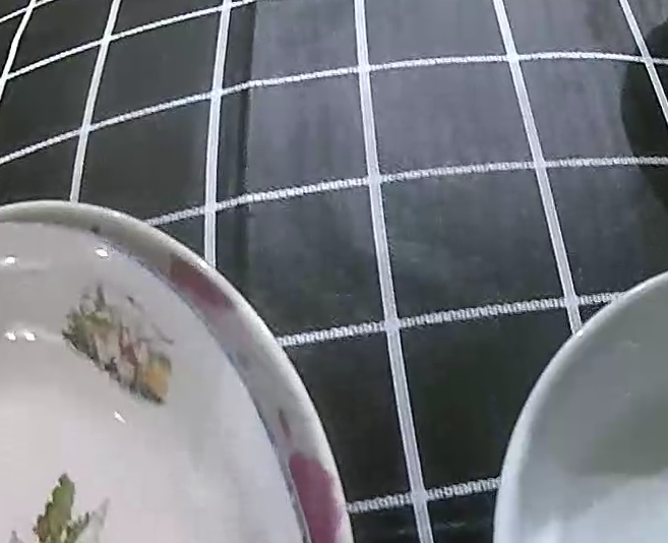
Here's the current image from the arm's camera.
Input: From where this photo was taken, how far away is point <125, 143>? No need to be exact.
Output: 8 in
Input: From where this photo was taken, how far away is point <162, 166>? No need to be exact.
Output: 8 in
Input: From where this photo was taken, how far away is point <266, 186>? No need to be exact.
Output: 8 in
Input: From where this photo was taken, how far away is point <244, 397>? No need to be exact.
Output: 6 in
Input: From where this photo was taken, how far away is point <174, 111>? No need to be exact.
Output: 9 in
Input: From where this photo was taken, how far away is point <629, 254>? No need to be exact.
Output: 7 in
